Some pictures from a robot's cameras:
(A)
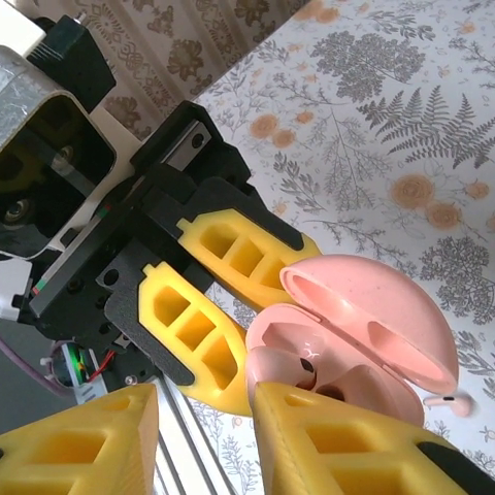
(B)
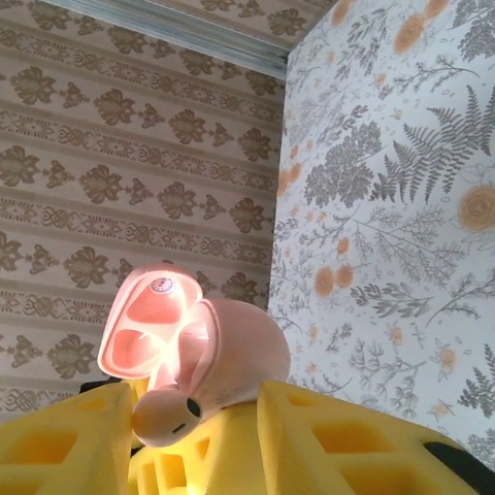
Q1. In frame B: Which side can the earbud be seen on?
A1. left

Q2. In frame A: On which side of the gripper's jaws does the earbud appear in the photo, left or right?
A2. right

